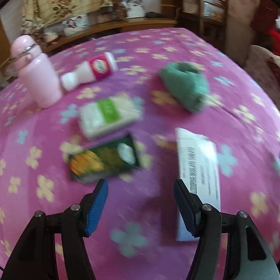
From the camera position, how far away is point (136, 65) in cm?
26.7

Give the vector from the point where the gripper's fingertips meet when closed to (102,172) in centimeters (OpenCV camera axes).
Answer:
(-4.1, -0.7, 1.2)

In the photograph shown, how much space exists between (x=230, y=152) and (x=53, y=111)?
0.310 metres

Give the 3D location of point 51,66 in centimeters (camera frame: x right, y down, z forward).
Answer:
(-17.1, -14.6, 18.5)

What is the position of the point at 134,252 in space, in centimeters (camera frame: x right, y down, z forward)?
(-0.6, 11.7, 10.2)

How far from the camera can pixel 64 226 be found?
0.052m

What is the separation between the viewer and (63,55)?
0.399 meters

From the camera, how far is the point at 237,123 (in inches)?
6.83

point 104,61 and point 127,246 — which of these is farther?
point 104,61

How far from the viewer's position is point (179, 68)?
0.624ft

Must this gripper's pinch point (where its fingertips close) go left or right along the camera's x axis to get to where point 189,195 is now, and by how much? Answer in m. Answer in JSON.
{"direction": "right", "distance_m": 0.036}

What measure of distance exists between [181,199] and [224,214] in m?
0.035

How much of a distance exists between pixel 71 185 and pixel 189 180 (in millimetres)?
138

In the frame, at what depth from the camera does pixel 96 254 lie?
10.0 cm

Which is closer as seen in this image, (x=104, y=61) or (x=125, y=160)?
(x=125, y=160)

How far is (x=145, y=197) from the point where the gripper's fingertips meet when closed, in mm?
21

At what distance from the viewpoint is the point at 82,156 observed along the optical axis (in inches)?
5.81

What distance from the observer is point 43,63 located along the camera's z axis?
158 mm

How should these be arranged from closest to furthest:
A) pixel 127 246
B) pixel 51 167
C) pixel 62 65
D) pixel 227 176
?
pixel 127 246 → pixel 227 176 → pixel 51 167 → pixel 62 65

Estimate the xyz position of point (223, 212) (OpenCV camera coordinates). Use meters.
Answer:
(0.098, 0.082, 0.114)

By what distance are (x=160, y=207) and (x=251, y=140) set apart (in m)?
0.175

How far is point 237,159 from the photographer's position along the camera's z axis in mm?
145

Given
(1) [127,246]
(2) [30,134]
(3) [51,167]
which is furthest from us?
(2) [30,134]

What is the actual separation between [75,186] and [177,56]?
360mm

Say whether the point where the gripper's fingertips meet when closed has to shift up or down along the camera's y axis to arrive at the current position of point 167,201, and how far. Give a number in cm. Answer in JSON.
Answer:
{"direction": "down", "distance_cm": 2.3}

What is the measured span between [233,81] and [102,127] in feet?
1.009

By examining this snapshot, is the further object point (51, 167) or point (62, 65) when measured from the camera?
point (62, 65)
